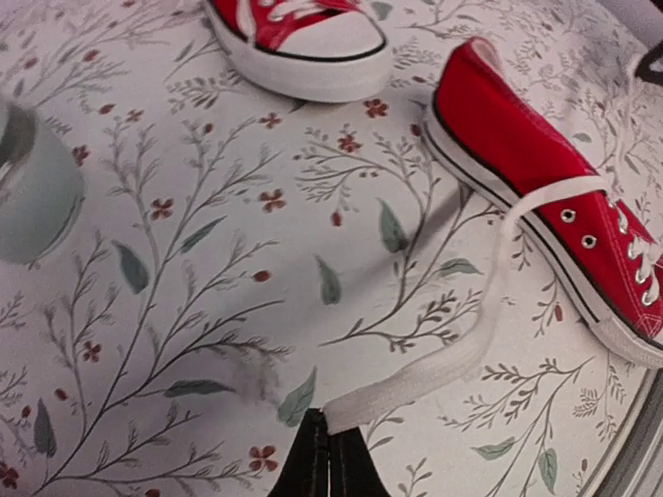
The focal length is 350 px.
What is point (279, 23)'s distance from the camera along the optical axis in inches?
7.11

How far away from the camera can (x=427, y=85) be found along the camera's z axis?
230mm

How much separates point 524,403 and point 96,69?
0.368 meters

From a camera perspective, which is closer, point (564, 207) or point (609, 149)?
point (564, 207)

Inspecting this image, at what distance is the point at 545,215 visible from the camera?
0.551 feet

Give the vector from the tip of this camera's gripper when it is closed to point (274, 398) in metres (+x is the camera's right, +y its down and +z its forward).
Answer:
(-0.026, 0.021, 0.061)

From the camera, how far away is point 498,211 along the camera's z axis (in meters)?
0.201

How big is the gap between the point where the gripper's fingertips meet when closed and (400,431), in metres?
0.082

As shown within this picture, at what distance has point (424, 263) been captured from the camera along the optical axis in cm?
18.5

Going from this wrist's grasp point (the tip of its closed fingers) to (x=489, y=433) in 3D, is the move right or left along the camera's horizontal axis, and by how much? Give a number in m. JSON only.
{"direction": "right", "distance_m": 0.086}

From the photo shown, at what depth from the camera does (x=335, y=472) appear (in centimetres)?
6.7

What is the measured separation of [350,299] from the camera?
175 mm

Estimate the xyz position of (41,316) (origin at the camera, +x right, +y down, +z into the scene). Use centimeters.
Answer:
(-16.2, 4.1, 15.1)

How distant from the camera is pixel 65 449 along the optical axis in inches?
5.11

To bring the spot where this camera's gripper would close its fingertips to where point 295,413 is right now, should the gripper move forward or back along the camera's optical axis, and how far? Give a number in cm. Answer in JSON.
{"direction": "forward", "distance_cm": 6.0}

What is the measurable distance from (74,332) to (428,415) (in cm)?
19.1

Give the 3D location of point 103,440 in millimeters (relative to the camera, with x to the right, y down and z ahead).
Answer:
(-115, 101, 136)

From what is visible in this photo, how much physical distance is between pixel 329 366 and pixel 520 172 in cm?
13.9

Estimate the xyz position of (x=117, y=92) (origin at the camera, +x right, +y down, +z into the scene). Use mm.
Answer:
(-149, -106, 203)

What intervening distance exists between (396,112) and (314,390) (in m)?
0.174

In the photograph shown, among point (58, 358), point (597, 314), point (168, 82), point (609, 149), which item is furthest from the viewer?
point (609, 149)

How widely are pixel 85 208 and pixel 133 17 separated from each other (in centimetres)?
18.8

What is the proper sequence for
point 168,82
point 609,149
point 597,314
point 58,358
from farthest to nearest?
point 609,149
point 168,82
point 597,314
point 58,358

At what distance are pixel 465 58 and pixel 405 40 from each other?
115mm

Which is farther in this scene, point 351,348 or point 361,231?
point 361,231

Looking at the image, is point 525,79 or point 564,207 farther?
point 525,79

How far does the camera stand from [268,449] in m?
0.146
